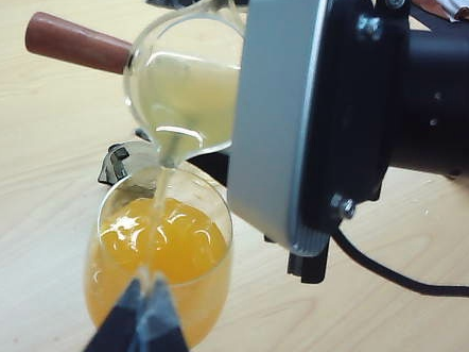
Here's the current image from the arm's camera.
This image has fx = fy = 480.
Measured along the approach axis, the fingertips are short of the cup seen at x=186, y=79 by 11 cm.
